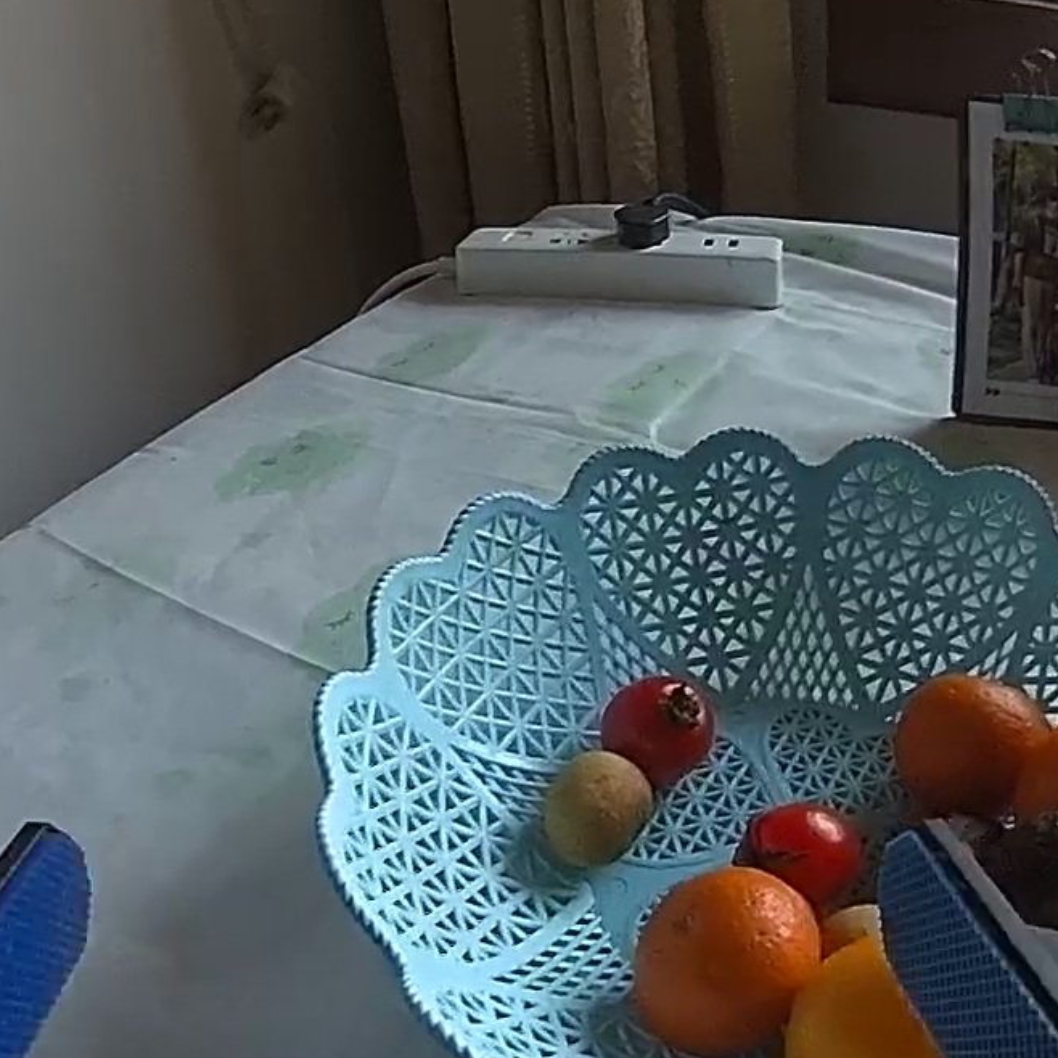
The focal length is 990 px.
Looking at the picture, what's the actual width of the tomato at (x=660, y=725)?
A) 27mm
B) 56mm
A) 27mm

the small tan fruit at (x=597, y=806) how wide
A) 23mm
B) 43mm
A) 23mm

Say the depth of the small tan fruit at (x=597, y=806).
A) 326mm
B) 220mm
B) 220mm

